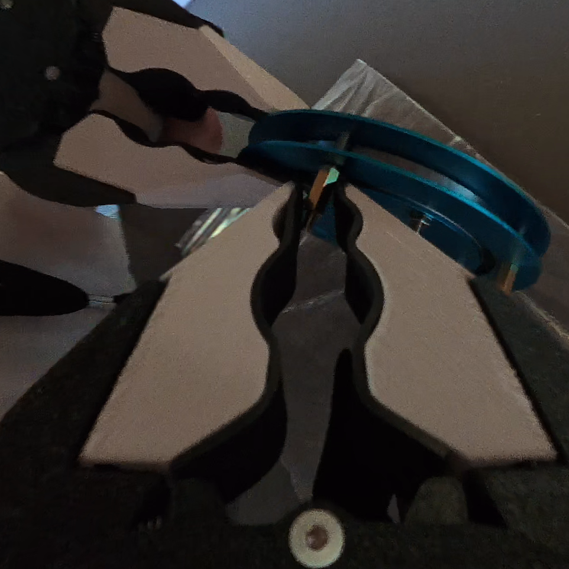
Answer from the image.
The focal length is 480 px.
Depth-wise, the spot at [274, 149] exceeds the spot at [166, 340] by 63 millimeters.
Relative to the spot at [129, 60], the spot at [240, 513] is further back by 77 millimeters.
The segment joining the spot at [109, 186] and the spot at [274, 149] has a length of 70 millimeters.
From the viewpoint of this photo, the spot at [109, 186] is 180 millimeters away.
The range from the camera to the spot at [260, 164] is 161 millimeters.
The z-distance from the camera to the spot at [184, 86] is 174 millimeters.
